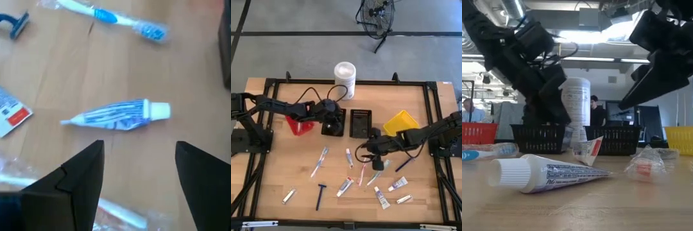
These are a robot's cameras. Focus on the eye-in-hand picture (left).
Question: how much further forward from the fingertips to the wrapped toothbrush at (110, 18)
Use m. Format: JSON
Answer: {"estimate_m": 0.196}

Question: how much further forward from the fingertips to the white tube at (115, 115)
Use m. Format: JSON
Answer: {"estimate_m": 0.077}

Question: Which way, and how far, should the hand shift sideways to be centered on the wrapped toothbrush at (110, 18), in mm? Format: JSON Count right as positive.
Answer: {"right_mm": -27}

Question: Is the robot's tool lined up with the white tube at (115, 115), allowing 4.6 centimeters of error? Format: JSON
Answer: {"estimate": true}

